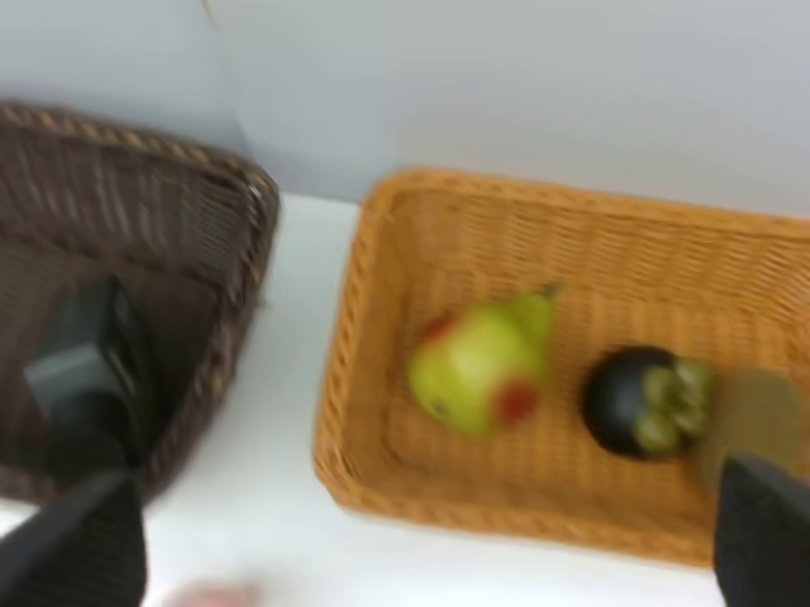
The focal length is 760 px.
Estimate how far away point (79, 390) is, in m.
0.349
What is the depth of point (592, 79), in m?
0.364
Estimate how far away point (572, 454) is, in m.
0.436
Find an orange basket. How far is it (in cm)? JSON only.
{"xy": [696, 281], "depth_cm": 46.9}
